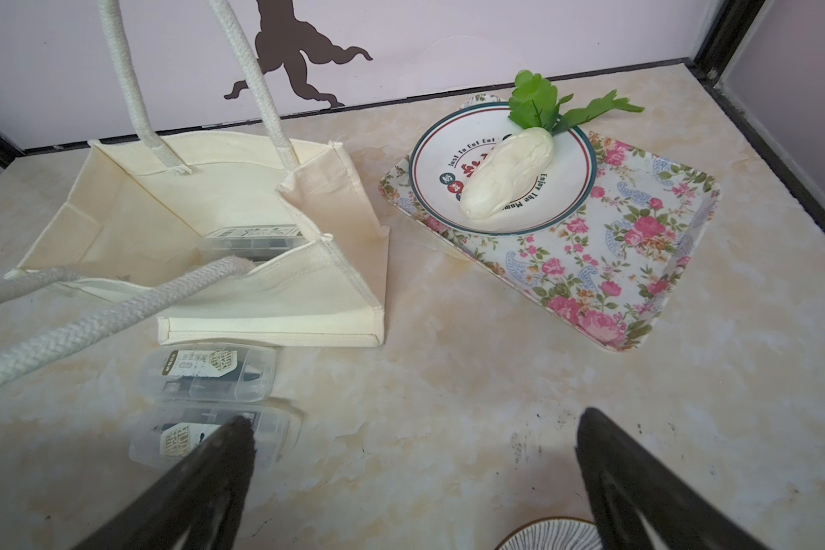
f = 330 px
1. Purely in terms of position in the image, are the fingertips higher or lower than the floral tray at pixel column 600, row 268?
Lower.
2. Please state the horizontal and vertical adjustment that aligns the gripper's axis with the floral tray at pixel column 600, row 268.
17.1 cm to the right; 7.0 cm down.
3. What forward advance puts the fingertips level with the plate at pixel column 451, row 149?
35.8 cm.
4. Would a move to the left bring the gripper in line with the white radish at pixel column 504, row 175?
Nope.
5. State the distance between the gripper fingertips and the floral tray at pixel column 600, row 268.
27.7 cm.
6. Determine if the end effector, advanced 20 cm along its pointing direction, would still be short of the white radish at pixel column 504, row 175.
Yep.
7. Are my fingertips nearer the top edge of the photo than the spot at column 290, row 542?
Yep.
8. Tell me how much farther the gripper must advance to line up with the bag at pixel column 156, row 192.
23.3 cm.
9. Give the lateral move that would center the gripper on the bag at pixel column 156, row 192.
24.5 cm to the left.
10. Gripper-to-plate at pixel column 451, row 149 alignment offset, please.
4.2 cm to the right; 0.2 cm up.
